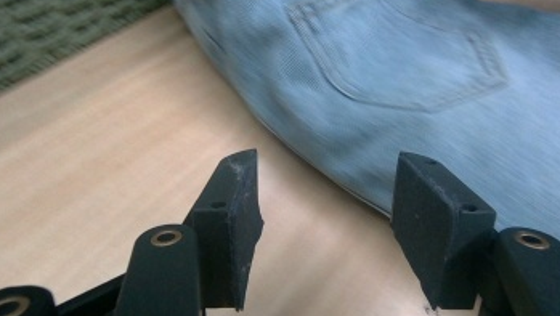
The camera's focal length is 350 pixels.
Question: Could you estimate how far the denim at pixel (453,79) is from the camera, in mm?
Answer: 171

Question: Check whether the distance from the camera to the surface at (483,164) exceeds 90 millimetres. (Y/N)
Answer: Y

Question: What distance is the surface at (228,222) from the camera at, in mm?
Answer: 75

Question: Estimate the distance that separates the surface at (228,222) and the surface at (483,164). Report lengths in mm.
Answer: 111

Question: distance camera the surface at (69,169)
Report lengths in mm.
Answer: 182

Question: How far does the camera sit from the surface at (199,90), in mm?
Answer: 214

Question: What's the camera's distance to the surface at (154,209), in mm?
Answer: 170

